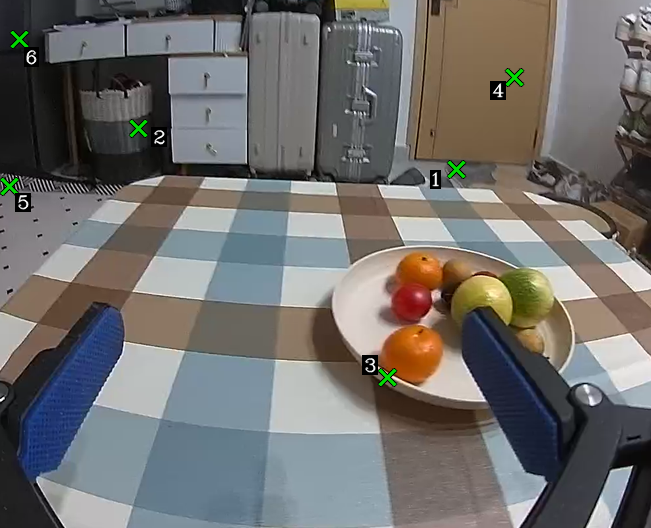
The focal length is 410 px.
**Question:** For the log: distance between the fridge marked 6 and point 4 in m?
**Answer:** Best guess: 2.77 metres.

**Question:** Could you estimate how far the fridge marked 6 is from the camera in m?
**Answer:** That's 1.26 metres.

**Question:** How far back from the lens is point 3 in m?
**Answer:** Roughly 0.24 metres.

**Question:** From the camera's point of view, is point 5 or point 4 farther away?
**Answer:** Point 4.

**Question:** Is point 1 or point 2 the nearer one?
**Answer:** Point 2 is the nearer one.

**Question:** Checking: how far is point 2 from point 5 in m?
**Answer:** I'd say 0.76 metres.

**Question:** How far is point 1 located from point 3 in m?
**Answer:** Close to 2.23 metres.

